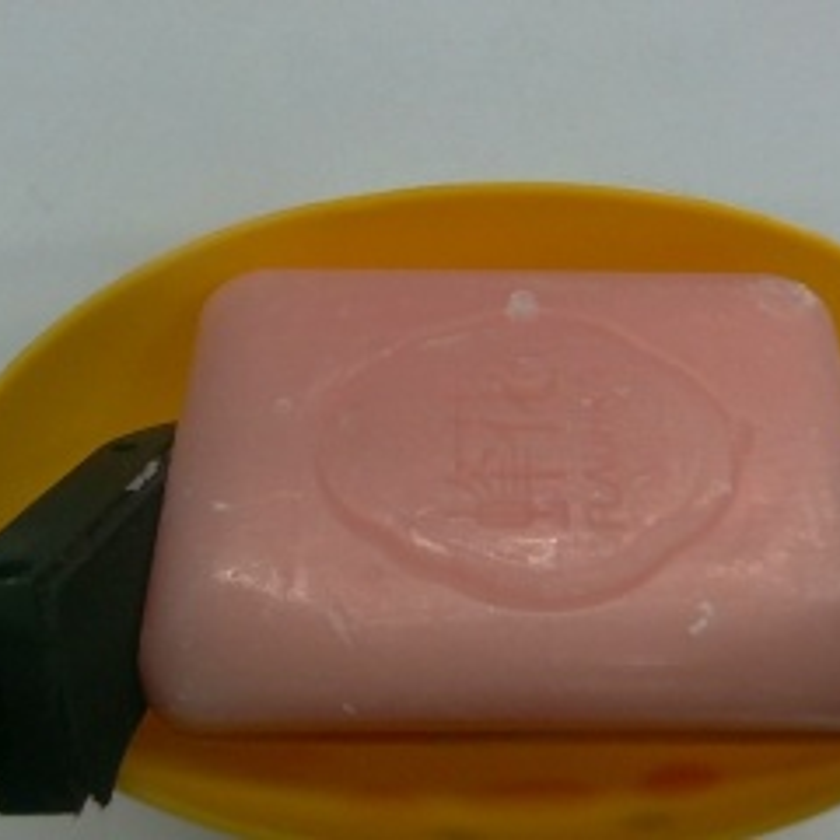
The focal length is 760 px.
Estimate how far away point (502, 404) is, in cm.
7.6
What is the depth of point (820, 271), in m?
0.097
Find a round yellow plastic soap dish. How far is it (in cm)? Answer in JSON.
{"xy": [92, 383], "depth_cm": 9.0}
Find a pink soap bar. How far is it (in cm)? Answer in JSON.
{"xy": [526, 523], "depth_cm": 7.1}
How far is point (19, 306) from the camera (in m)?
0.148
